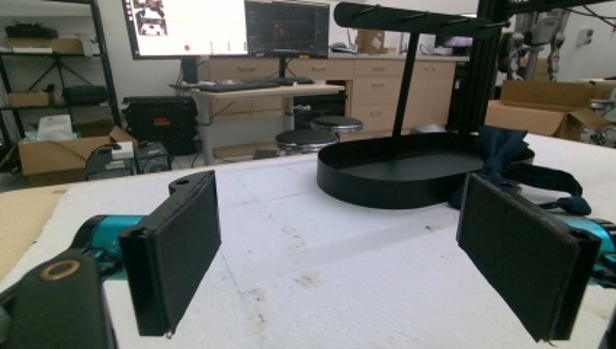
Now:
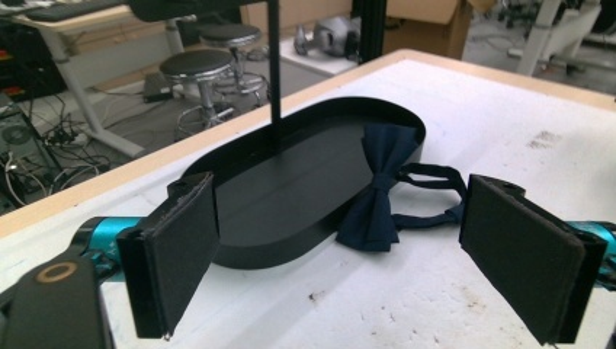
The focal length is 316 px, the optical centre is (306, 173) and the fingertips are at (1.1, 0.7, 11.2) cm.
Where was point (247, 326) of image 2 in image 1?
[373, 232]
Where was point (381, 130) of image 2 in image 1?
[494, 131]
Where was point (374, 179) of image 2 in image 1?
[486, 163]
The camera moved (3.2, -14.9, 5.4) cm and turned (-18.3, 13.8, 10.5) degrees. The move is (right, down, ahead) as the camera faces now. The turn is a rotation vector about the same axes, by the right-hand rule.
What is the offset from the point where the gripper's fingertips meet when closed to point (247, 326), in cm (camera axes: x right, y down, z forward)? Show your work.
Match in image 1: (373, 232)
Lens distortion: small
Corrected for the turn = (373, 232) rotated by (18.3, -13.8, -10.5) degrees = (296, 124)
Parallax in y = 124 − 326 = -202 px
Pixels from centre = 124 − 173 = -49 px
Depth = (focal length × move down − pixels from centre × move ahead) / parallax = (316 × (-14.9) − (-49) × 5.4) / (-202) = (-4708.4 − (-264.6)) / (-202) = -4443.8 / (-202) = 22.0 cm
Right of the camera = (x − centre x) × depth / focal length = (247 − 306) × 22.0 / 316 = -4.1 cm
Down from the camera = (y − centre y) × depth / focal length = (326 − 173) × 22.0 / 316 = 10.7 cm
From the fingertips = (right, down, depth) − fingertips = (-4.1, 10.7, 22.0) − (1.1, 0.7, 11.2) = (-5.2, 10.0, 10.8) cm
Would closing now pinch that exact spot? no
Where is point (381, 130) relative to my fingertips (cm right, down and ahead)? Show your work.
Match in image 1: (494, 131)
Lens distortion: small
Corrected for the turn = (494, 131) rotated by (18.3, -13.8, -10.5) degrees = (397, 2)
Parallax in y = 2 − 130 = -128 px
Pixels from centre = 2 − 173 = -171 px
Depth = (focal length × move down − pixels from centre × move ahead) / parallax = (316 × (-14.9) − (-171) × 5.4) / (-128) = (-4708.4 − (-923.4)) / (-128) = -3785 / (-128) = 29.6 cm
Right of the camera = (x − centre x) × depth / focal length = (381 − 306) × 29.6 / 316 = 7.0 cm
Down from the camera = (y − centre y) × depth / focal length = (130 − 173) × 29.6 / 316 = -4.0 cm
From the fingertips = (right, down, depth) − fingertips = (7.0, -4.0, 29.6) − (1.1, 0.7, 11.2) = (5.9, -4.7, 18.4) cm
Would closing now pinch that exact spot? no
